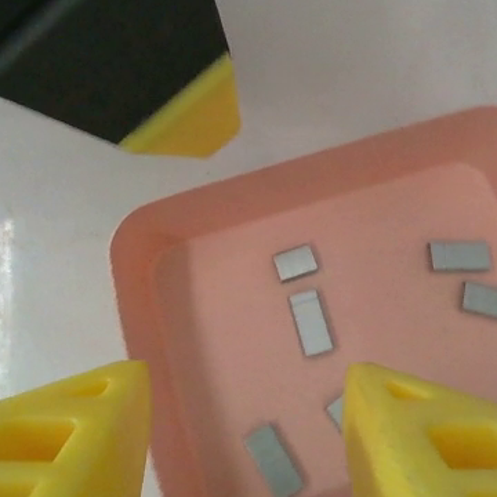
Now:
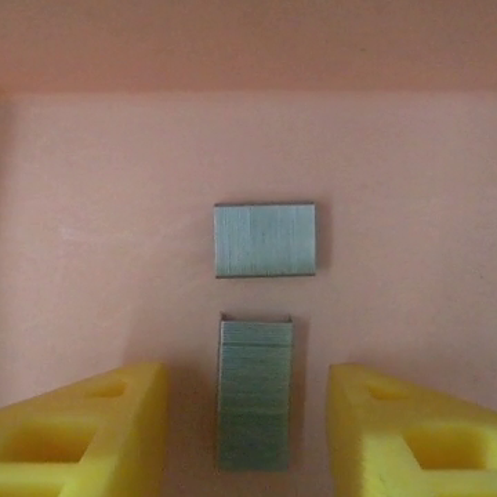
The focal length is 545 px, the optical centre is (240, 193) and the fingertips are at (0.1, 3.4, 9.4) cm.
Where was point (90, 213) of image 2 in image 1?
[226, 273]
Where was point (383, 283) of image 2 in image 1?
[344, 267]
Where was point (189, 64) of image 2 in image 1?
[253, 204]
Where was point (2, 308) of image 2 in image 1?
[201, 320]
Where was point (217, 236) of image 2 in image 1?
[278, 267]
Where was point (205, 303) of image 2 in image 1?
[280, 295]
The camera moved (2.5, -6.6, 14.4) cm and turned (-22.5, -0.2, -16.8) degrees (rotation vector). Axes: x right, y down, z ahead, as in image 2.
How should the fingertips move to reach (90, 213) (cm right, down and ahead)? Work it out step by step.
Same point in image 1: (226, 273)
Lens distortion: small
Without the rotation = (226, 273) rotated by (22.5, 0.2, 16.8) degrees = (237, 51)
Disparity in y = 51 − 213 = -162 px
Pixels from centre = 51 − 193 = -142 px
Depth = (focal length × move down − pixels from centre × move ahead) ÷ disparity = (545 × (-6.6) − (-142) × 14.4) ÷ (-162) = (-3597 − (-2044.8)) ÷ (-162) = -1552.2 ÷ (-162) = 9.6 cm
Right of the camera = (x − centre x) × depth ÷ focal length = (90 − 240) × 9.6 ÷ 545 = -2.6 cm
Down from the camera = (y − centre y) × depth ÷ focal length = (213 − 193) × 9.6 ÷ 545 = 0.4 cm
From the fingertips = (right, down, depth) − fingertips = (-2.6, 0.4, 9.6) − (0.1, 3.4, 9.4) = (-2.7, -3.0, 0.2) cm
Between the fingers? no
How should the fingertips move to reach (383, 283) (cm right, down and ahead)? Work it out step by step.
Same point in image 1: (344, 267)
Lens distortion: small
Without the rotation = (344, 267) rotated by (22.5, 0.2, 16.8) degrees = (353, 81)
Disparity in y = 81 − 283 = -202 px
Pixels from centre = 81 − 193 = -112 px
Depth = (focal length × move down − pixels from centre × move ahead) ÷ disparity = (545 × (-6.6) − (-112) × 14.4) ÷ (-202) = (-3597 − (-1612.8)) ÷ (-202) = -1984.2 ÷ (-202) = 9.8 cm
Right of the camera = (x − centre x) × depth ÷ focal length = (383 − 240) × 9.8 ÷ 545 = 2.6 cm
Down from the camera = (y − centre y) × depth ÷ focal length = (283 − 193) × 9.8 ÷ 545 = 1.6 cm
From the fingertips = (right, down, depth) − fingertips = (2.6, 1.6, 9.8) − (0.1, 3.4, 9.4) = (2.5, -1.8, 0.4) cm
Between the fingers? maybe
